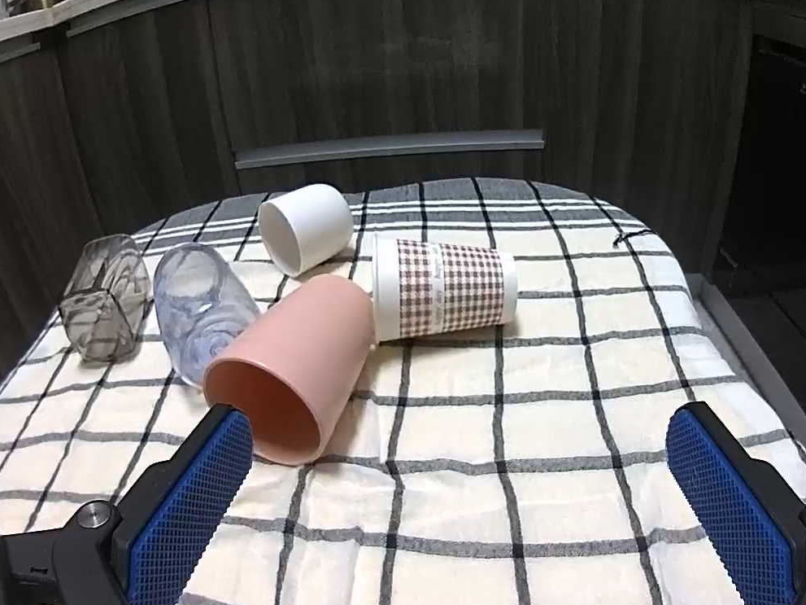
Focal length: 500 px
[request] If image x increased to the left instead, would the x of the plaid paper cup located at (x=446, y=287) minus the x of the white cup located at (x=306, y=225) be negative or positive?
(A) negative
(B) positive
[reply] A
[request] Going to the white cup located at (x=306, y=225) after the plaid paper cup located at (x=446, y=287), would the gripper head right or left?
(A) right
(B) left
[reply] B
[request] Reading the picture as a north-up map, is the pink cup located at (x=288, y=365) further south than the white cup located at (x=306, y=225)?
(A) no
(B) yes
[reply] B
